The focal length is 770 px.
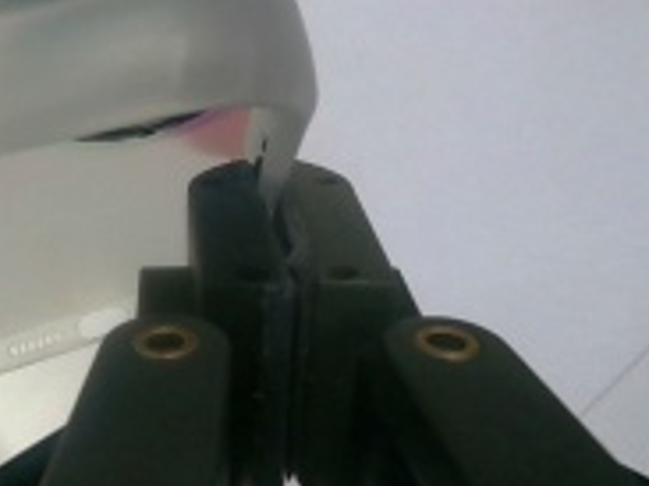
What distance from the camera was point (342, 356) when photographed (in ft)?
0.292

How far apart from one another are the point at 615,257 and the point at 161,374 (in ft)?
0.861

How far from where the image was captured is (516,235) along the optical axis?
0.303 metres

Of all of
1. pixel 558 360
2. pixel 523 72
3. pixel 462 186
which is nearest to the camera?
pixel 558 360

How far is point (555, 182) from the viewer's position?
1.029 ft

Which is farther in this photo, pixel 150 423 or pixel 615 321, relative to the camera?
pixel 615 321

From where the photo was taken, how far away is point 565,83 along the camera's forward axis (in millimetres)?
331

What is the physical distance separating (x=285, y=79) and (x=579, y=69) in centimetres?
26.5

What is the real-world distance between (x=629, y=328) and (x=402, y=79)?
0.417 feet

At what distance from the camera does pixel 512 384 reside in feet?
0.252

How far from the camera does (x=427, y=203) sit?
0.303 metres

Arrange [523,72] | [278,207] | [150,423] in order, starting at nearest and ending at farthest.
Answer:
[150,423], [278,207], [523,72]

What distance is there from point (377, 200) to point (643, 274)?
0.101 meters

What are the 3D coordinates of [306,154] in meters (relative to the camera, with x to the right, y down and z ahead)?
(-0.008, -0.034, 0.304)

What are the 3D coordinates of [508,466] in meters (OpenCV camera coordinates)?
(0.015, 0.018, 0.065)

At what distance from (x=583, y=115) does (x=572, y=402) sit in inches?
4.57

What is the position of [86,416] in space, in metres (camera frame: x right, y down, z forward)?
(-0.021, 0.016, 0.066)

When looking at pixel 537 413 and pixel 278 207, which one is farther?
pixel 278 207

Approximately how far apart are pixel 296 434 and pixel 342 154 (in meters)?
0.222

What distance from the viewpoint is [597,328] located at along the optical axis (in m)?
0.294

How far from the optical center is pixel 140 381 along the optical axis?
0.237 feet

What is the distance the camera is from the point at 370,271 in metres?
0.093

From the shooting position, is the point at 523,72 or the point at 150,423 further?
the point at 523,72
